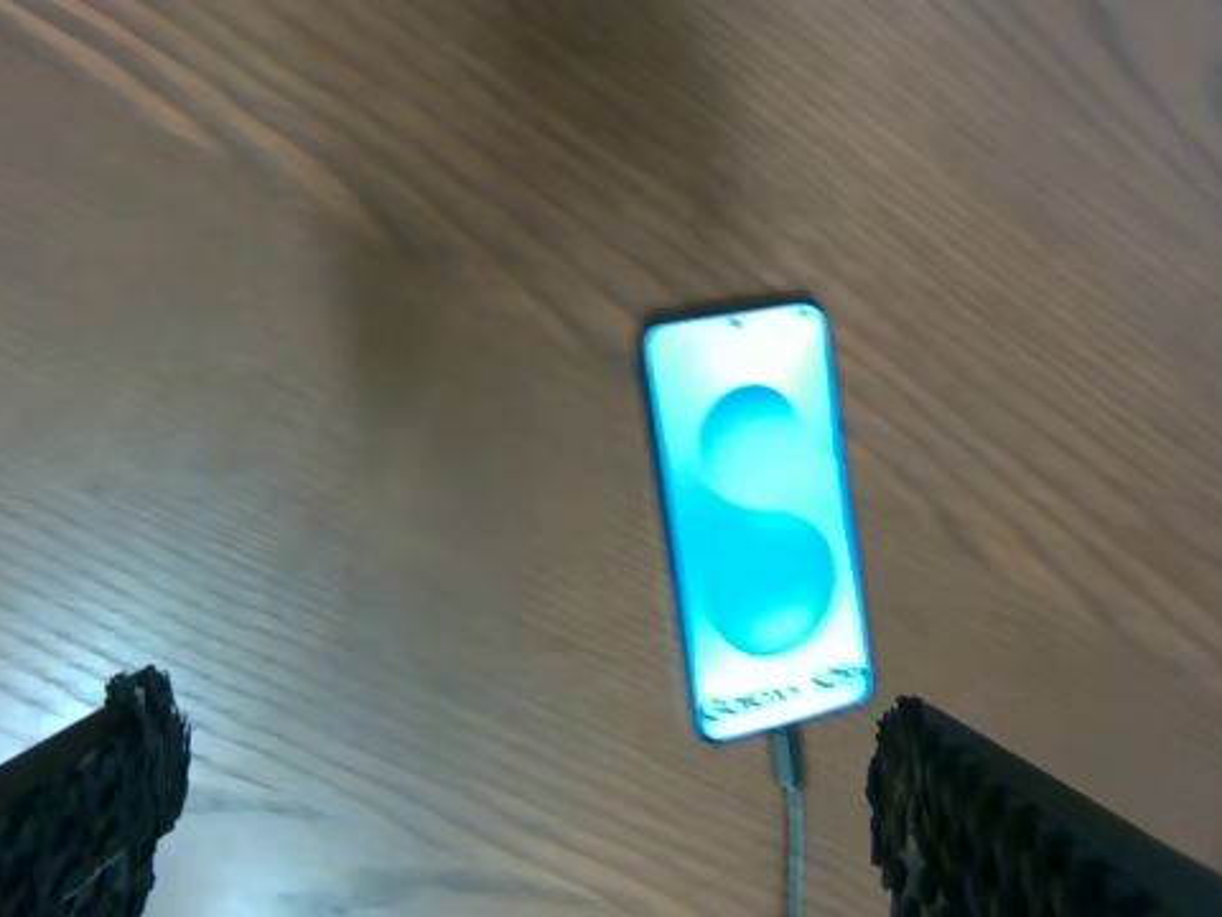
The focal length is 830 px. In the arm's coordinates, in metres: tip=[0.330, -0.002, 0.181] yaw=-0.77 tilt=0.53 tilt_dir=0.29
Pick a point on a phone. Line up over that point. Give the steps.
Phone: at (739, 373)
Where the gripper would land: (371, 557)
Gap right in the picture ~ 0.130 m
Gap up in the picture ~ 0.065 m
Picture right, in the arm's axes = (cos(yaw), sin(yaw)) = (cos(-0.77), sin(-0.77)) = (0.718, -0.696)
Picture up, in the arm's axes = (-sin(yaw), cos(yaw)) = (0.696, 0.718)
Move = gap right * picture right + gap up * picture up = 0.130 * (0.718, -0.696) + 0.065 * (0.696, 0.718) = (0.139, -0.044) m
Goal = tip + move = (0.330, -0.002) + (0.139, -0.044) = (0.469, -0.046) m
Length of the move = sqrt(0.139**2 + (-0.044)**2) = 0.146 m
Lined up already (within 0.02 m)? 0.146 >= 0.02, so no
